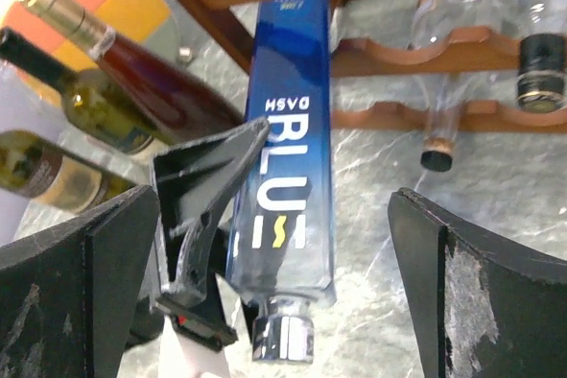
Which way, right or left in the camera view, would the likeliest wine bottle seen at (x=25, y=164) need to slide to close the horizontal gap with the black cap seen at (x=437, y=161)?
right
One person says the black cap seen at (x=437, y=161) is left of the likeliest wine bottle seen at (x=25, y=164) in the camera view; another says right. Which word did the correct person use: left or right?
right
